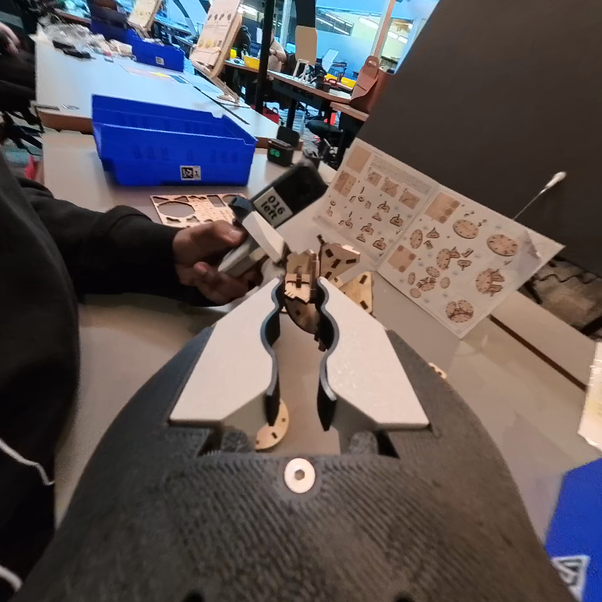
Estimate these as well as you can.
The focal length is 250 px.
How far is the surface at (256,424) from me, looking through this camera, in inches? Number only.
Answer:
2.8
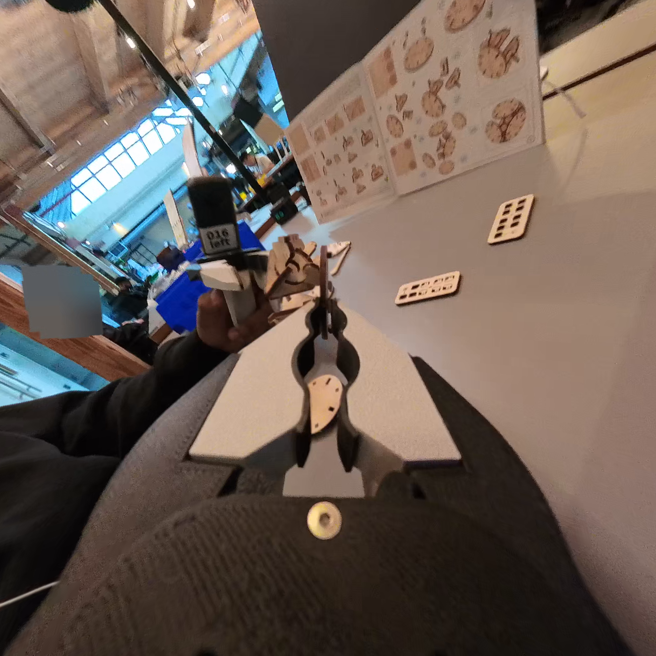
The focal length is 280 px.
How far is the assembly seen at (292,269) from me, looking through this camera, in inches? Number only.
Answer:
5.5
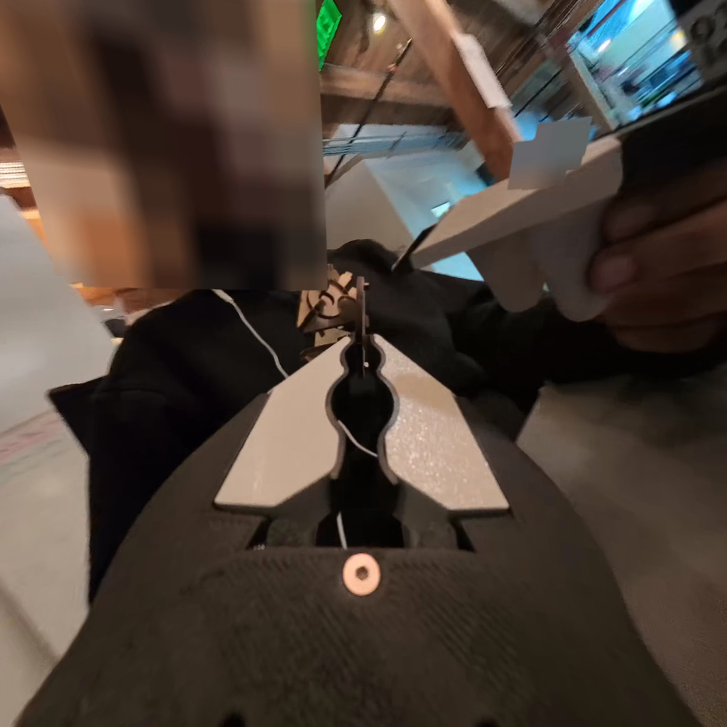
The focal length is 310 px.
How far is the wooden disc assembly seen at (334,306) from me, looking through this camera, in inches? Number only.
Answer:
5.5
